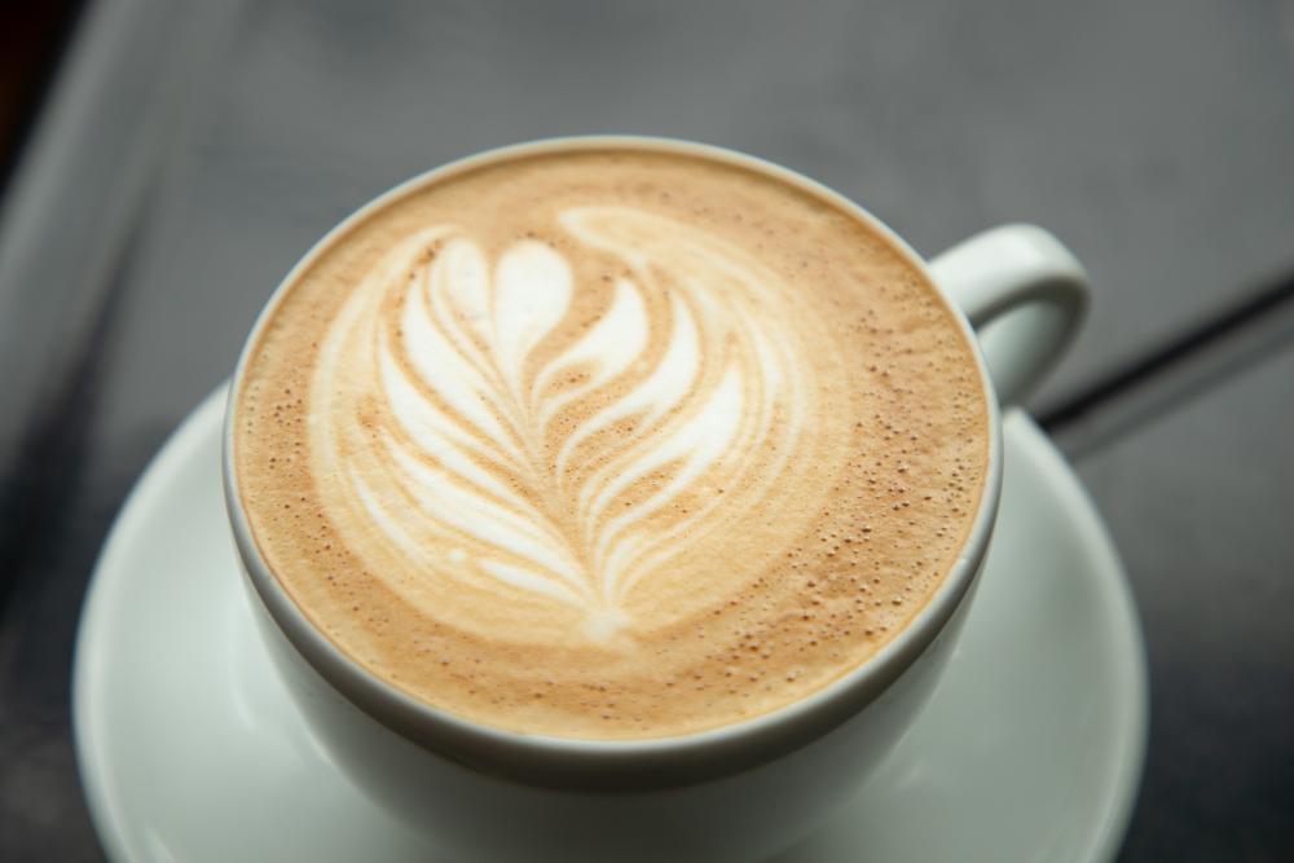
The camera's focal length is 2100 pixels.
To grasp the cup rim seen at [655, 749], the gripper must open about 8.8 centimeters.
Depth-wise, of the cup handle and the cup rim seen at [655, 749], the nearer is the cup rim.
